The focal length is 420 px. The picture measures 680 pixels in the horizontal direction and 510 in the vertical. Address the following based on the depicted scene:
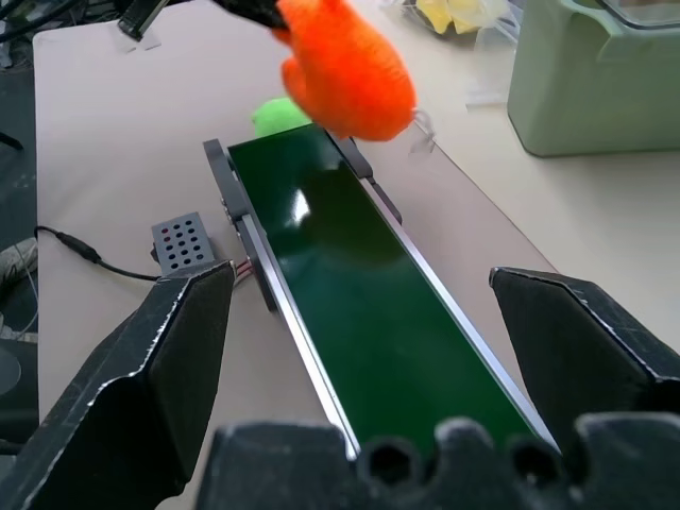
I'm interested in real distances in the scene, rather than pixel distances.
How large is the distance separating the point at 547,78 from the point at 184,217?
318 mm

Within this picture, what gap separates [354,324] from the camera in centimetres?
23.7

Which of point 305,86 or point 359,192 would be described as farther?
point 359,192

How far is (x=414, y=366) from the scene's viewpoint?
0.221 m

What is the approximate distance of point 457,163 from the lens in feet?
1.357

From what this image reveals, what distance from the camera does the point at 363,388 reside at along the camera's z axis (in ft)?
0.701

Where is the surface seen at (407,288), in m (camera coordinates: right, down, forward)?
(0.044, 0.022, 0.252)

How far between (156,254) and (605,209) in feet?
1.247

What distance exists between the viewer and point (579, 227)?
35.8 cm

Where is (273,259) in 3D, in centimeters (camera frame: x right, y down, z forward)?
(-3.8, 0.5, 26.6)

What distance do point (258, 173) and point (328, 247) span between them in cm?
9.0

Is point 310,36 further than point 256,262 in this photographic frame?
No

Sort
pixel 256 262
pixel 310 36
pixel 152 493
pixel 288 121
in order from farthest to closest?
pixel 288 121 > pixel 256 262 > pixel 310 36 > pixel 152 493

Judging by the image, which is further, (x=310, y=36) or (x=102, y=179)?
(x=102, y=179)

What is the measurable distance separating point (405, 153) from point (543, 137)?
128 millimetres

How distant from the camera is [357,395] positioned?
211 mm

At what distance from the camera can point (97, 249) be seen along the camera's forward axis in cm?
35.5

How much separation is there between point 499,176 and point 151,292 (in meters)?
0.387

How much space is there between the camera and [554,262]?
1.101 feet

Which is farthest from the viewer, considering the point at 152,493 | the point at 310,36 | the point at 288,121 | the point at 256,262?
the point at 288,121

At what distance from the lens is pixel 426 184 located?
39.6 cm

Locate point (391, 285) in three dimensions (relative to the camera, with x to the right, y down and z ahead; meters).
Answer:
(0.035, 0.020, 0.254)

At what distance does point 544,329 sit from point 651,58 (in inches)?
13.10
